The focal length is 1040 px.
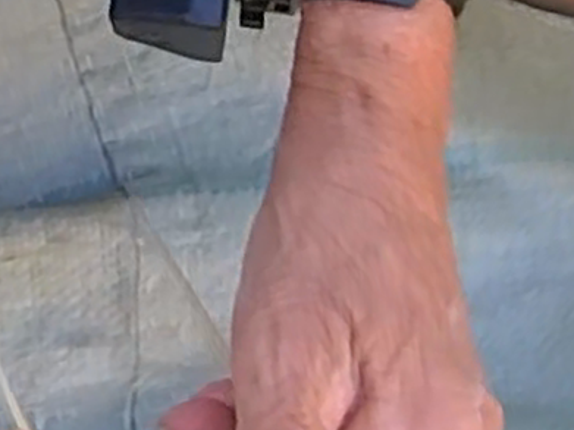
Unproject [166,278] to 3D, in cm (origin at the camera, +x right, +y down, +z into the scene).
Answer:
(-4.5, 2.5, 41.6)

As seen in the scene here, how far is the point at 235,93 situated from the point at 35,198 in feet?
0.30

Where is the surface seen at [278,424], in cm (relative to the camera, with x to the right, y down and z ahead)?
(-0.1, 4.3, 21.4)

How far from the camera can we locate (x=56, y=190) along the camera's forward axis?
43.5cm

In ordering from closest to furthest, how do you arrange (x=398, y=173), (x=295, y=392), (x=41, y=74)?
(x=295, y=392) < (x=398, y=173) < (x=41, y=74)

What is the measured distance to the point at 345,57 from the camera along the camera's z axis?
24.6 centimetres

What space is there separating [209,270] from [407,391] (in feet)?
0.67

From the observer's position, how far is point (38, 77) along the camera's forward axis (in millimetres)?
427

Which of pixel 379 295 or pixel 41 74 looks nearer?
pixel 379 295

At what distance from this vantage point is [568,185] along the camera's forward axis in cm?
47.0

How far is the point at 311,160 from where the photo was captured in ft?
0.79

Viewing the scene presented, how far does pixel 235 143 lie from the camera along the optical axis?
17.65 inches

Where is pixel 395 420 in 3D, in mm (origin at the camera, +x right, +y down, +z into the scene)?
(24, 44, 222)

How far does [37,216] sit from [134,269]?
0.134 feet

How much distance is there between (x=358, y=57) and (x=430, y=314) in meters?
0.06

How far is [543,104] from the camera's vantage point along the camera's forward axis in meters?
0.43

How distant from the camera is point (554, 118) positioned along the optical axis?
0.43 meters

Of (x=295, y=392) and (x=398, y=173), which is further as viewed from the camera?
(x=398, y=173)

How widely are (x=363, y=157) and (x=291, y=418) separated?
0.206 feet

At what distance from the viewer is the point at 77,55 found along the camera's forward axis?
0.43 m

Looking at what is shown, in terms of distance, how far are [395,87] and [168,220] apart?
0.19m

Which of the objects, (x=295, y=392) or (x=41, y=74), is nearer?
(x=295, y=392)

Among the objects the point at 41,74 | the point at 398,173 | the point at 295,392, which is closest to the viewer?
the point at 295,392
